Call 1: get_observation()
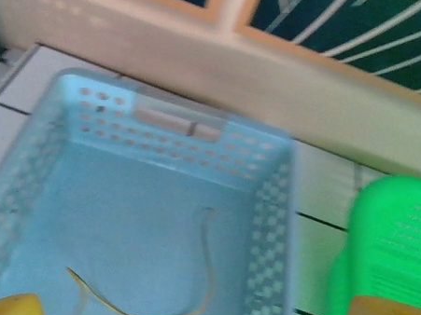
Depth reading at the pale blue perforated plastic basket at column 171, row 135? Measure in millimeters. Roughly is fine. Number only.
333

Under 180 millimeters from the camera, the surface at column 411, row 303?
no

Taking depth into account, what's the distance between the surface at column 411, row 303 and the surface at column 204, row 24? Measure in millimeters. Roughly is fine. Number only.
331

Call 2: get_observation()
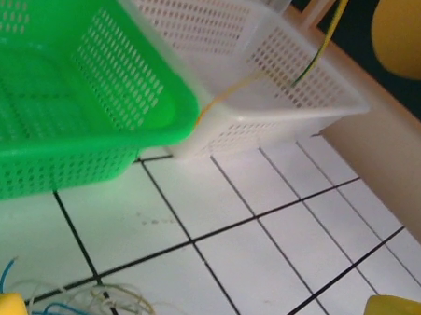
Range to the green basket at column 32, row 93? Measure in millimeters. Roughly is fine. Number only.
353

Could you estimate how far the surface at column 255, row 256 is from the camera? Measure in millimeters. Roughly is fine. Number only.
368

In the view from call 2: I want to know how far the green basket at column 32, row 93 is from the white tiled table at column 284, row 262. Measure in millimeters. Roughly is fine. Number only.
305

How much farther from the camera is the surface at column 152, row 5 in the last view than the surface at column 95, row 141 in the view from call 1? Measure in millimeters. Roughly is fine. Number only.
140

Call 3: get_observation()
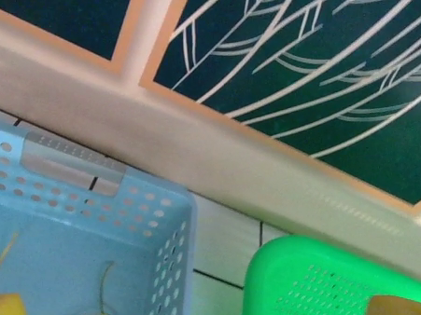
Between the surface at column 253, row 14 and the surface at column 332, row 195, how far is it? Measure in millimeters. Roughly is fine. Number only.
214

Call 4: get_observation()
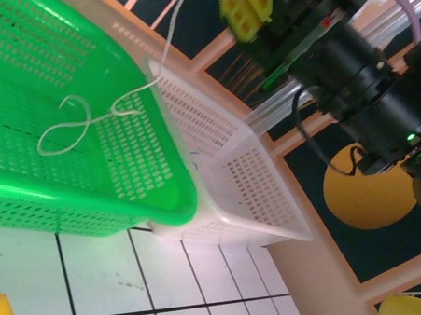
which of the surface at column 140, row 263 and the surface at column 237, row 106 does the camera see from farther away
surface at column 237, row 106

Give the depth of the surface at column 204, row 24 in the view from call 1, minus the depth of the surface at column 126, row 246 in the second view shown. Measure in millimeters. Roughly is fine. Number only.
65

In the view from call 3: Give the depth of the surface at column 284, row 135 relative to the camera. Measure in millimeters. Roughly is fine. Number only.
368

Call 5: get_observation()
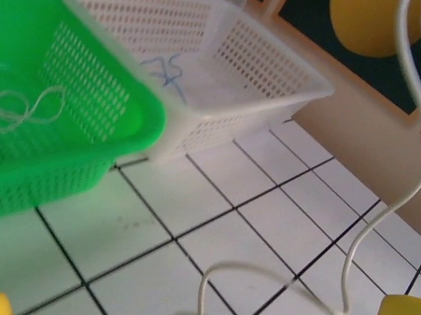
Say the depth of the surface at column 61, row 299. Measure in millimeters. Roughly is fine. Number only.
259

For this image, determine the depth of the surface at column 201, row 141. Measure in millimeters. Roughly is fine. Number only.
430

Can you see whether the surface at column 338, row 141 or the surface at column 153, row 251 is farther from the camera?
surface at column 338, row 141

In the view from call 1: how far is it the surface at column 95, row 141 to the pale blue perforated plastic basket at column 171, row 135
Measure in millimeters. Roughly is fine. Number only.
77

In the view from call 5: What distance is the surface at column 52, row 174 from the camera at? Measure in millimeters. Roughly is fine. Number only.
257

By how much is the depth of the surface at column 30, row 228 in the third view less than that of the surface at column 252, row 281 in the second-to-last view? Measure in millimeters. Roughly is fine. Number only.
289

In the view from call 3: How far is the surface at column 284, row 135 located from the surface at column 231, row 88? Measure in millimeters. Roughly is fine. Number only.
73

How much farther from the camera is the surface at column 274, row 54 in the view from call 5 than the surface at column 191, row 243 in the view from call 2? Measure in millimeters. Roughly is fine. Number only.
277

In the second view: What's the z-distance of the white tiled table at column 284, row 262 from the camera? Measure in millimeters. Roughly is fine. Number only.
382

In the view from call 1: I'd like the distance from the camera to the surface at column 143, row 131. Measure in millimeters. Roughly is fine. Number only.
334

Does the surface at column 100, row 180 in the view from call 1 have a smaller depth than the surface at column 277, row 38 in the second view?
yes

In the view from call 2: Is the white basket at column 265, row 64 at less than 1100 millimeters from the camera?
yes

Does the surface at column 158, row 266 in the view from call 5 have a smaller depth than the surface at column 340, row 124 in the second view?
yes

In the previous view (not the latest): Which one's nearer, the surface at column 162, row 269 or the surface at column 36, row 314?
surface at column 36, row 314

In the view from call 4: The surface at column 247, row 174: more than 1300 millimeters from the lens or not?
no

